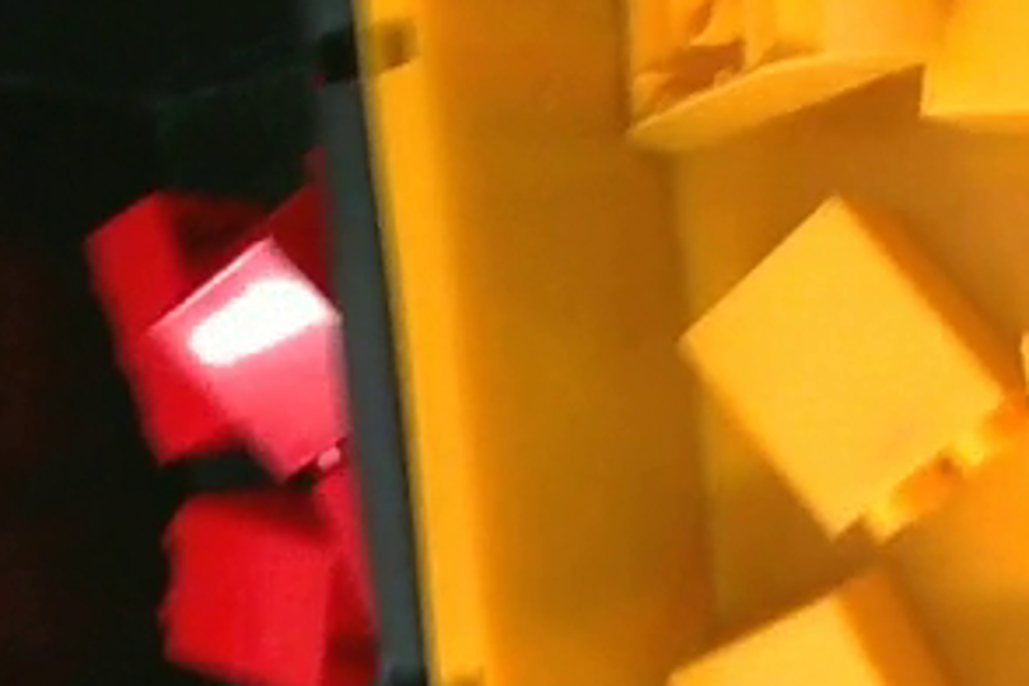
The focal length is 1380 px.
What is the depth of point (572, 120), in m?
0.207
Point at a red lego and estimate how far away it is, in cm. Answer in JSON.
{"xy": [264, 614], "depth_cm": 26.1}
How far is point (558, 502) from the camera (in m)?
0.198
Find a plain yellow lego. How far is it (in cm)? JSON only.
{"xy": [848, 355], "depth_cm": 19.7}
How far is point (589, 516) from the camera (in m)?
0.206
